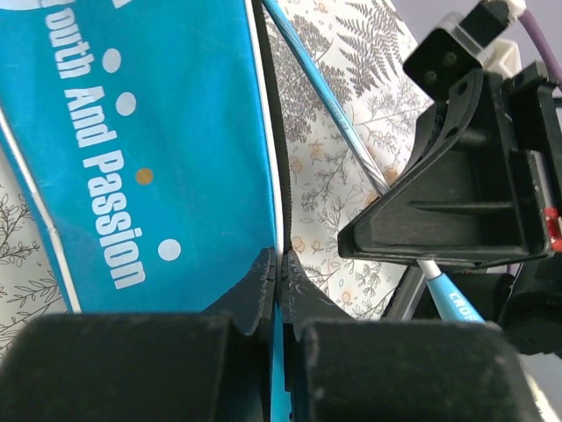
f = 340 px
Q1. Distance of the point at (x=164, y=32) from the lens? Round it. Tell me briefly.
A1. The depth is 17 centimeters.

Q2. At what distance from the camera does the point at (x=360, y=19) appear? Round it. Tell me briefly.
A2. About 38 centimeters from the camera.

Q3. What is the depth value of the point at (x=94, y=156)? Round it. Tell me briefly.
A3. Maybe 18 centimeters.

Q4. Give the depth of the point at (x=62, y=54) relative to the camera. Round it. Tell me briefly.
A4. Its depth is about 19 centimeters.

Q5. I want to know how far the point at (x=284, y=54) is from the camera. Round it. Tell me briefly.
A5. About 31 centimeters from the camera.

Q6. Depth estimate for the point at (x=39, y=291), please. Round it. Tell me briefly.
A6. That's 19 centimeters.

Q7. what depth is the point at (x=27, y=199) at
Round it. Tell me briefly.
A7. The point at (x=27, y=199) sits about 18 centimeters away.

